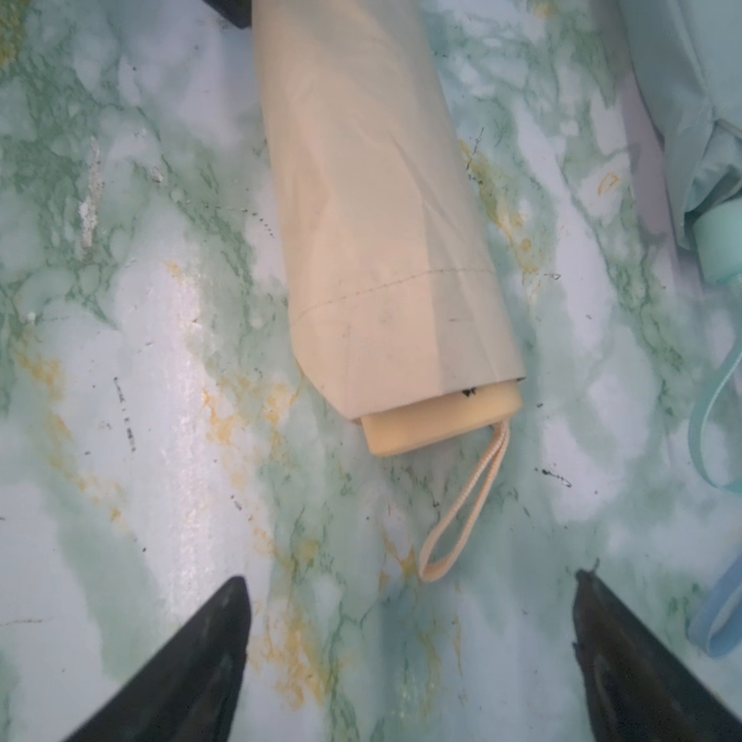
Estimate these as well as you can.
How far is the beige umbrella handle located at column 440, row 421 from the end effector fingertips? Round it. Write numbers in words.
Two inches
